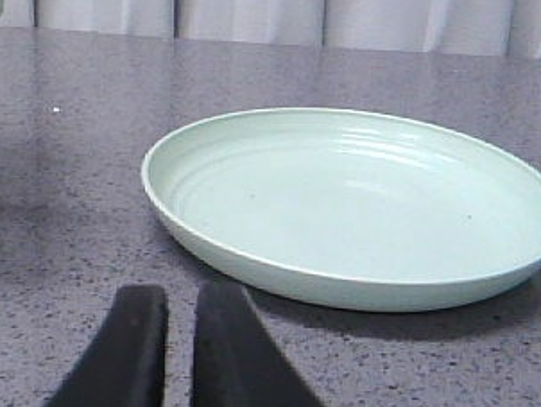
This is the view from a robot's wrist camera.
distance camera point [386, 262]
About 0.404 meters.
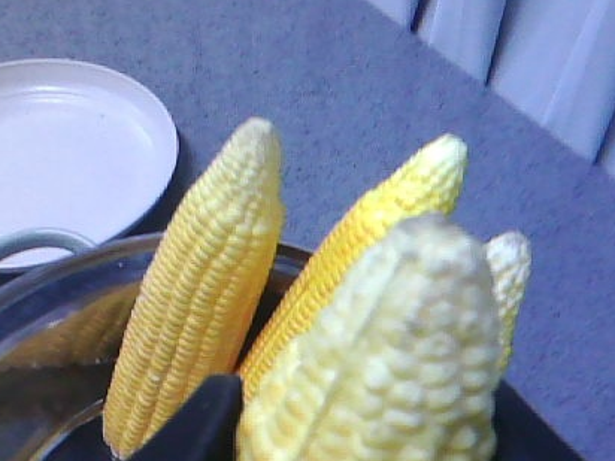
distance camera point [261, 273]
About 0.284 meters.
